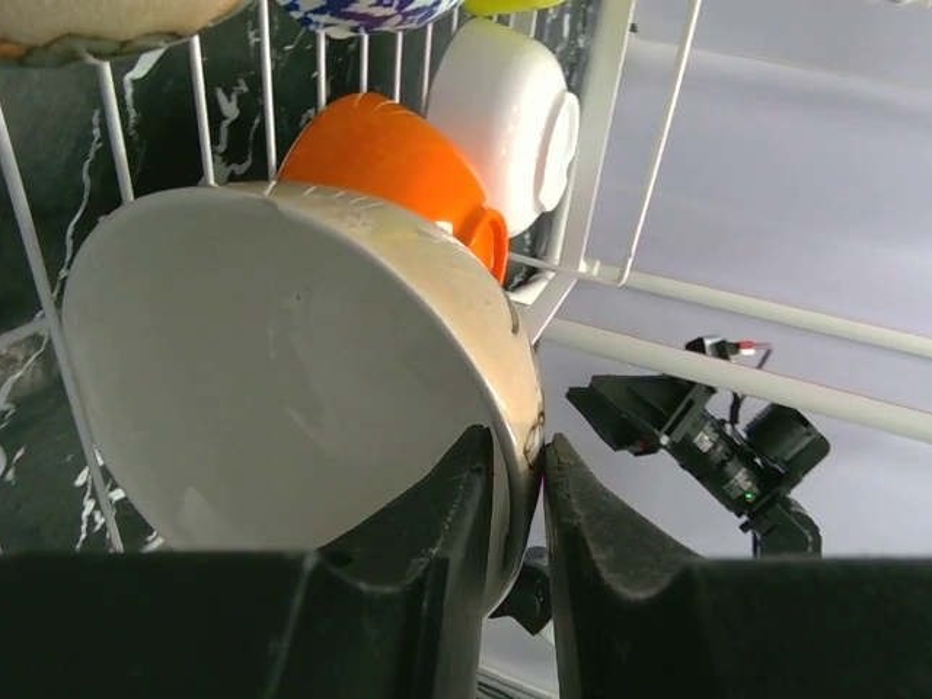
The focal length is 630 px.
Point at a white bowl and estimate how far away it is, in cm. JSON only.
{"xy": [501, 102], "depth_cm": 27.8}
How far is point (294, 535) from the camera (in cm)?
17.3
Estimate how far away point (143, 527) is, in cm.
24.8
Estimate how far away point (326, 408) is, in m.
0.166
